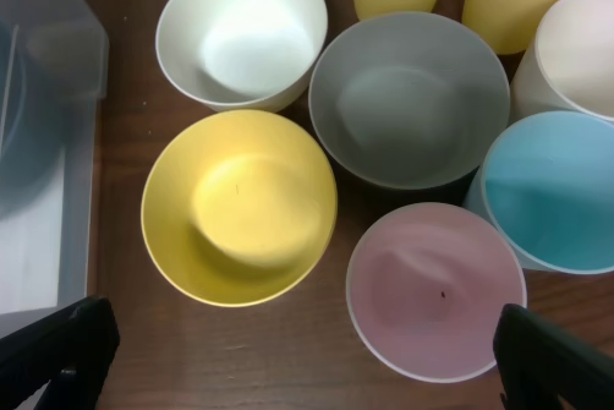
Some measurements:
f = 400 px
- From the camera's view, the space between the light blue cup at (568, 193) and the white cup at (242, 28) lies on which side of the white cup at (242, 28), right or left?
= right
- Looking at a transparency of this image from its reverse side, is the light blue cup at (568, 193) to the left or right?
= left
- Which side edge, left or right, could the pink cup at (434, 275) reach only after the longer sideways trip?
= left
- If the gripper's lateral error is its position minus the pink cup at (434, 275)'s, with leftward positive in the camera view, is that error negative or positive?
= positive
